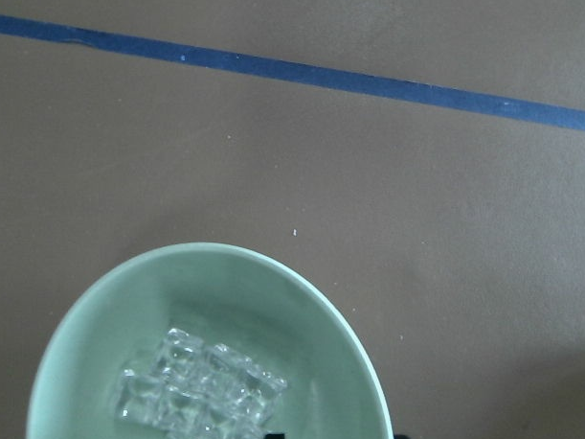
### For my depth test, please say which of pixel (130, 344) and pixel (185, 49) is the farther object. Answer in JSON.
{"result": "pixel (185, 49)"}

